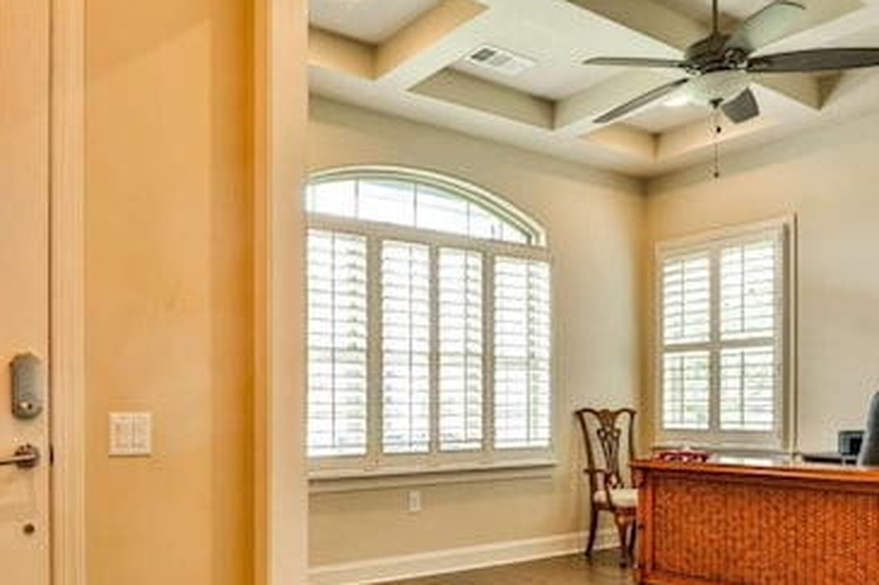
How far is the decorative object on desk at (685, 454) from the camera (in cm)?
362.1
